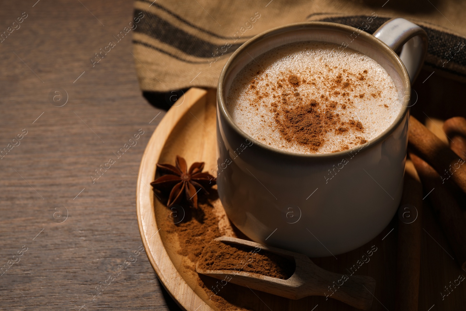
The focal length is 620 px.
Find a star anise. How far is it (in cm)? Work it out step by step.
Pixel: (183, 181)
Edge pixels: (150, 182), (215, 181)
Apparent size = sqrt((215 - 150)^2 + (182 - 181)^2) = 65 px
Physical size: about 3.3 cm
Distance from the camera = focal length * physical size / apparent size = 620 * 3.3 / 65 = 31.5 cm
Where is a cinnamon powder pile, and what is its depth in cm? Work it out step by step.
Pixel: (245, 261)
Edge pixels: (202, 253), (294, 268)
Apparent size = sqrt((294 - 202)^2 + (268 - 253)^2) = 93 px
Physical size: about 4.1 cm
Distance from the camera = focal length * physical size / apparent size = 620 * 4.1 / 93 = 27.3 cm
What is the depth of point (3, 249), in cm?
32.4
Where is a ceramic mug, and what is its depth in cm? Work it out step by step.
Pixel: (319, 180)
Edge pixels: (272, 244), (395, 18)
Apparent size = sqrt((395 - 272)^2 + (244 - 18)^2) = 257 px
Physical size: about 10.6 cm
Distance from the camera = focal length * physical size / apparent size = 620 * 10.6 / 257 = 25.6 cm
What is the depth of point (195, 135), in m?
0.333
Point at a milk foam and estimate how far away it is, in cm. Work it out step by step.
Pixel: (317, 91)
Edge pixels: (226, 97), (401, 98)
Apparent size = sqrt((401 - 226)^2 + (98 - 97)^2) = 175 px
Physical size: about 7.6 cm
Distance from the camera = focal length * physical size / apparent size = 620 * 7.6 / 175 = 26.9 cm
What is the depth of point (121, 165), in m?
0.358
